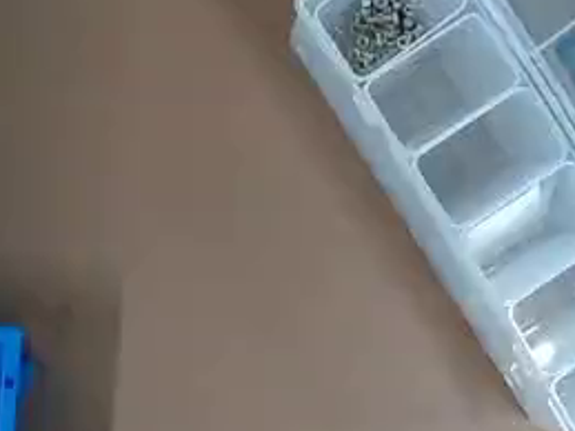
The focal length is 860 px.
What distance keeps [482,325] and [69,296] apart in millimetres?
295

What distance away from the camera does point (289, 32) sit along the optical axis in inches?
25.06

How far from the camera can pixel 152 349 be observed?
0.617 meters

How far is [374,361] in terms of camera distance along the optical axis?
0.636 meters

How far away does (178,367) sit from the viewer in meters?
0.618

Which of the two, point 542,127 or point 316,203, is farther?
point 316,203

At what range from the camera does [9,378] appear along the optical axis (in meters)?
0.528

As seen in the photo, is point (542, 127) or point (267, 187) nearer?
point (542, 127)

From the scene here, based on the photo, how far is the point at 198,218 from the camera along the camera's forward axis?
0.624m

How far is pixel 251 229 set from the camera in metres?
0.628

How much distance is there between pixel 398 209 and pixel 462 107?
86mm

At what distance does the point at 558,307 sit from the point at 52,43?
0.415 meters

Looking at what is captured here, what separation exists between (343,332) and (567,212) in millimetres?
174

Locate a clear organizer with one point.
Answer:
(571, 216)

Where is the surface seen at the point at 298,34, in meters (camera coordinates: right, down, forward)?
(0.006, -0.124, 0.602)

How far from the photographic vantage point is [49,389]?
0.607 meters

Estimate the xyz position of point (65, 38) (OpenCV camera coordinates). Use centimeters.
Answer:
(-16.2, -12.8, 61.8)
